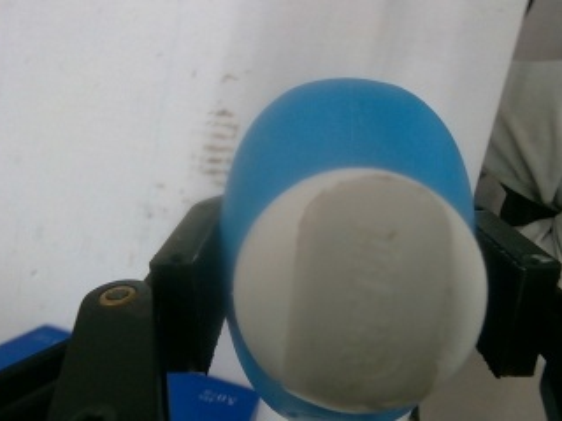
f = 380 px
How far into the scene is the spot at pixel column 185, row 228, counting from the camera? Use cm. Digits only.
8.7
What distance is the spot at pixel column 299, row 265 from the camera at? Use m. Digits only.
0.065
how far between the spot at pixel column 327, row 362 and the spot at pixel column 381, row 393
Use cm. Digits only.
1.1
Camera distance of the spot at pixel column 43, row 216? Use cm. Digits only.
40.1
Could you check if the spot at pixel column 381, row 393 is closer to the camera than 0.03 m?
no
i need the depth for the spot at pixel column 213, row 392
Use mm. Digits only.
362
